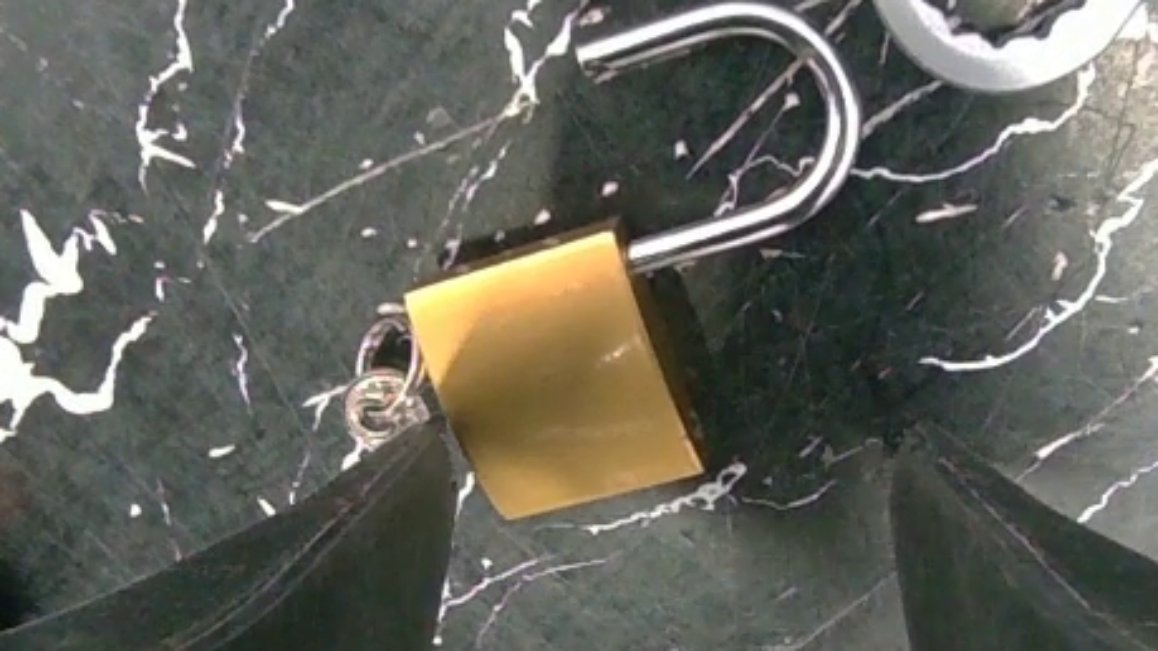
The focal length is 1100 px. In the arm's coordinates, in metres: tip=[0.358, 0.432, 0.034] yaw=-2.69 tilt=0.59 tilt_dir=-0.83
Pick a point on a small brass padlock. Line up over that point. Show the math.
Small brass padlock: at (536, 331)
Going straight down, the gripper lands at: (669, 443)
Gap right in the image ≈ -0.017 m
Gap up in the image ≈ 0.015 m
Image right, in the arm's axes = (cos(yaw), sin(yaw)) = (cos(-2.69), sin(-2.69)) = (-0.900, -0.436)
Image up, in the arm's axes = (-sin(yaw), cos(yaw)) = (0.436, -0.900)
Move = gap right × image right + gap up × image up = -0.017 × (-0.900, -0.436) + 0.015 × (0.436, -0.900) = (0.022, -0.006) m
Target = tip + move = (0.358, 0.432) + (0.022, -0.006) = (0.380, 0.426) m
Distance to move = √(0.022² + (-0.006)²) = 0.023 m
Lined up before the move (within 0.02 m)? 0.023 ≥ 0.02, so no
